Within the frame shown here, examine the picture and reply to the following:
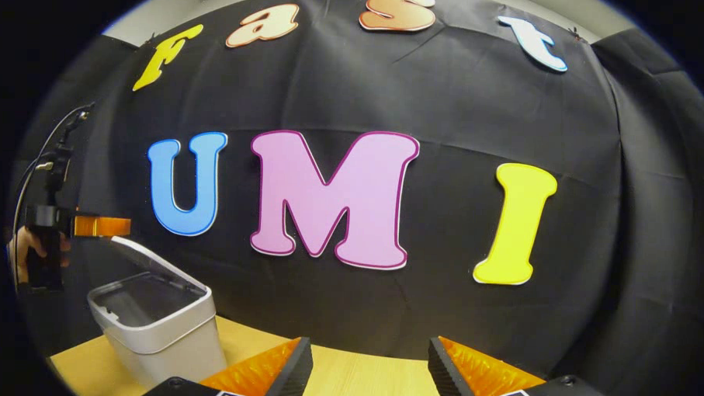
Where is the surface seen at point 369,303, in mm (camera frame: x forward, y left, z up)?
(498, -36, -265)

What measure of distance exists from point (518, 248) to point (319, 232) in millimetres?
426

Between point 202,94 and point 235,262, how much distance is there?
514mm

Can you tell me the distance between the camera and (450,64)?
17.15 inches

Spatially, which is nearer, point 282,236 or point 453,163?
point 453,163

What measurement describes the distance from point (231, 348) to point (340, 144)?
2.023 ft

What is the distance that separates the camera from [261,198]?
0.502m

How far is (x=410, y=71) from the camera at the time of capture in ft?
1.469

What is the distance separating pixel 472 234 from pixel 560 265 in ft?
0.888

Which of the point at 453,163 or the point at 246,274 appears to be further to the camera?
the point at 246,274

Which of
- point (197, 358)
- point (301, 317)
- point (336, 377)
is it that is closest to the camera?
point (197, 358)

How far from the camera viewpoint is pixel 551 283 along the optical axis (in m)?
0.418

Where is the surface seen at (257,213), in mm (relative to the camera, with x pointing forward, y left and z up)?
(511, 207, -34)

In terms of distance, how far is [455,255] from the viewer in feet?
1.488

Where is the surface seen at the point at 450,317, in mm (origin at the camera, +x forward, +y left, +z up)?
(469, -227, -306)

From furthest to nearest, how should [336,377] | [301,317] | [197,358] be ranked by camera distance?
[301,317]
[336,377]
[197,358]

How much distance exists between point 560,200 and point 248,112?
0.727m

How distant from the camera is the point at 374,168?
0.456 meters

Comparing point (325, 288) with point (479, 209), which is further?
point (325, 288)

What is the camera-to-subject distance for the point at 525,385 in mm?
53

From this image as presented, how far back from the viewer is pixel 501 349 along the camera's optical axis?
1.471ft

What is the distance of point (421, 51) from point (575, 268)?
0.689m

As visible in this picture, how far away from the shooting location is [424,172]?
44.8 centimetres
